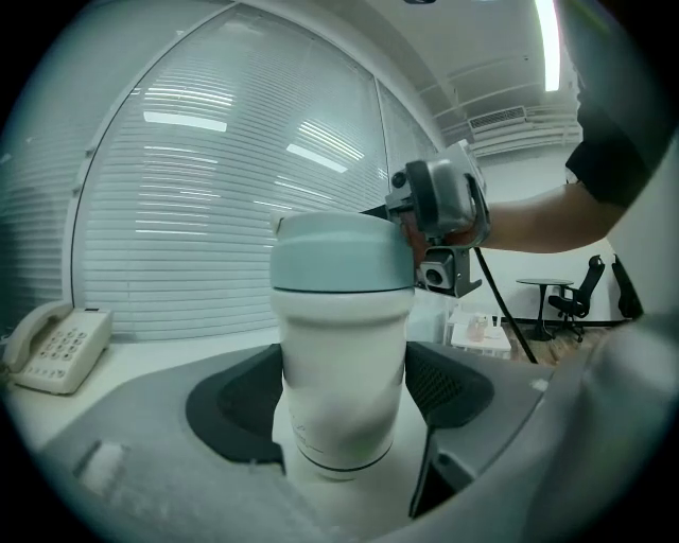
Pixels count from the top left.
### What's the camera-distance offset of point [449, 312] beyond the travel cup at pixel [343, 317], in centimetres? Just the number.
130.4

### How much distance lies between point [429, 145] and point [343, 382], point to point, in centimetres? Just the number.
217.4

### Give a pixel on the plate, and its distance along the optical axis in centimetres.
no plate in this image

### Locate the pale teal lid and estimate the distance from the camera (centimetres).
[343, 251], 6.0 cm

### please estimate depth for point [376, 263]
Measure in centimetres. Just the number.
6.3

